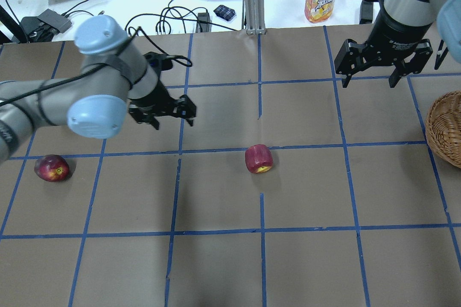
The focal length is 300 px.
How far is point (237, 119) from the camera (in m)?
0.932
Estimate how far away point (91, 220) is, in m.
0.825
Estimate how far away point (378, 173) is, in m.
0.832
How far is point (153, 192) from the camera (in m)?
0.847
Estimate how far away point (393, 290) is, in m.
0.714
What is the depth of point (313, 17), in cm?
116.2
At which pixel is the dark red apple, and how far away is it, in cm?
(51, 168), 82.2 cm
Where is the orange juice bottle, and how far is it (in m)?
(316, 11), 1.142 m
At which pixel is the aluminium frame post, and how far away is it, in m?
(252, 11), 0.980 m
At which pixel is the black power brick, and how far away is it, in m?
(202, 16), 1.211 m
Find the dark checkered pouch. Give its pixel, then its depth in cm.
(227, 14), 120.5 cm
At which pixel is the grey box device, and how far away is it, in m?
(44, 27), 1.228 m
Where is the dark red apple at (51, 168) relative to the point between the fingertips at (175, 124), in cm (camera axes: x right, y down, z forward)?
-35.5, 11.6, 5.6
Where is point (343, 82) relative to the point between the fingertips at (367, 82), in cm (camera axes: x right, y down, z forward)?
-5.0, 0.2, -1.2
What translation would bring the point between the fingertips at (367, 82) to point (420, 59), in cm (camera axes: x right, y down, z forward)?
5.8, -2.1, -8.1
